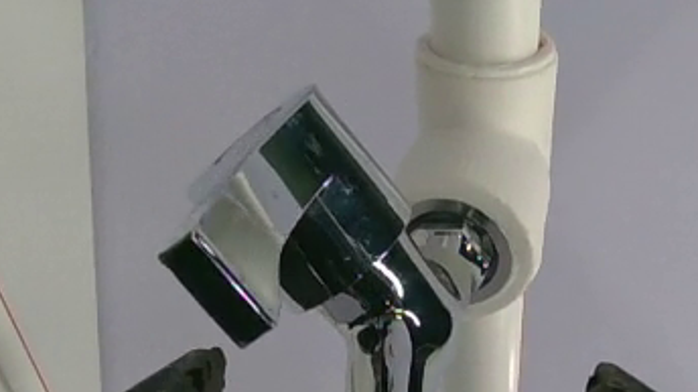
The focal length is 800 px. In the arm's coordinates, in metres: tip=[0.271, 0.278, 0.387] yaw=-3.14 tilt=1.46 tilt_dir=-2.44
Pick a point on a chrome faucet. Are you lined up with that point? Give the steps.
Chrome faucet: pixel (299, 222)
Spot straight below the gripper: (397, 363)
Gap right in the image ~ -0.018 m
Gap up in the image ~ 0.028 m
Image right, in the arm's axes = (cos(yaw), sin(yaw)) = (cos(-3.14), sin(-3.14)) = (-1.000, -0.002)
Image up, in the arm's axes = (-sin(yaw), cos(yaw)) = (0.002, -1.000)
Move = gap right * image right + gap up * image up = -0.018 * (-1.000, -0.002) + 0.028 * (0.002, -1.000) = (0.018, -0.028) m
Target = tip + move = (0.271, 0.278) + (0.018, -0.028) = (0.289, 0.250) m
Length of the move = sqrt(0.018**2 + (-0.028)**2) = 0.033 m
Lined up (within 0.02 m)? 0.033 >= 0.02, so no
